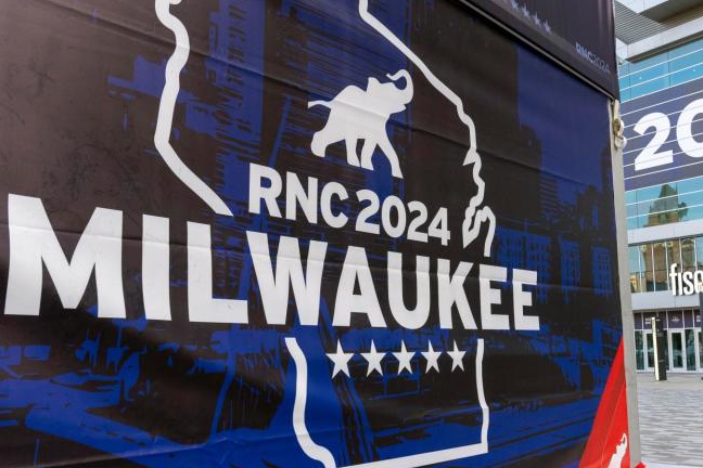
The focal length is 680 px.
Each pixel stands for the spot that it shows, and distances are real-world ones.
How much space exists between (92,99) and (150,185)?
0.29 meters

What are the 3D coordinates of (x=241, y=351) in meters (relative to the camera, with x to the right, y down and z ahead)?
(-0.36, 0.39, 2.29)

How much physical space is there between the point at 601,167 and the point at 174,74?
3397 mm

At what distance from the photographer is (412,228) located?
303 cm

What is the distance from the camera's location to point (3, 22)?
6.05 feet

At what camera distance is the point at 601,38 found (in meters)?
4.99

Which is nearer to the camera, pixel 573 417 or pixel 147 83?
pixel 147 83

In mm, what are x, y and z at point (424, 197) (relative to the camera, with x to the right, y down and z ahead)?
(339, -168, 3119)

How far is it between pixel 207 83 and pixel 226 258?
581mm

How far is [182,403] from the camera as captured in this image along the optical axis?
2.12 metres

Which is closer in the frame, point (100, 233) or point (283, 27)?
point (100, 233)

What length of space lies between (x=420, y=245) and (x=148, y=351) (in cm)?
139

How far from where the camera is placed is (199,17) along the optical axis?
2293 millimetres

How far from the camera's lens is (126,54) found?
2092mm

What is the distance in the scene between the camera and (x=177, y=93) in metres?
2.20

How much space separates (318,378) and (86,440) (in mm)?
872

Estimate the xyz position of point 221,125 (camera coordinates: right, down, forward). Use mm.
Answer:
(-432, -366, 2315)

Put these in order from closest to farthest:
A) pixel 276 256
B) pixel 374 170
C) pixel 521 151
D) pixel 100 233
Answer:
1. pixel 100 233
2. pixel 276 256
3. pixel 374 170
4. pixel 521 151

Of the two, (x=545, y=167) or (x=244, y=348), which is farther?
(x=545, y=167)

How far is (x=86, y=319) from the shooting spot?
1.92 metres

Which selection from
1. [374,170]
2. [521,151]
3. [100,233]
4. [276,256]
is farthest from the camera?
[521,151]

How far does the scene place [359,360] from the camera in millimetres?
2716

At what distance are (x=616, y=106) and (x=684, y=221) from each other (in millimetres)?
30847
